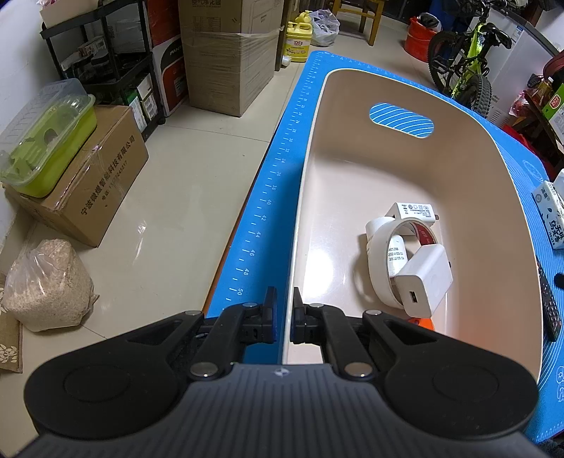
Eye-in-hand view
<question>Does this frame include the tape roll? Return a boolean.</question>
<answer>true</answer>
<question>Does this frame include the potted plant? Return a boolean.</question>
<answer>false</answer>
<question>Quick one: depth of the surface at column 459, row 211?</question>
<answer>roughly 26.3 cm</answer>
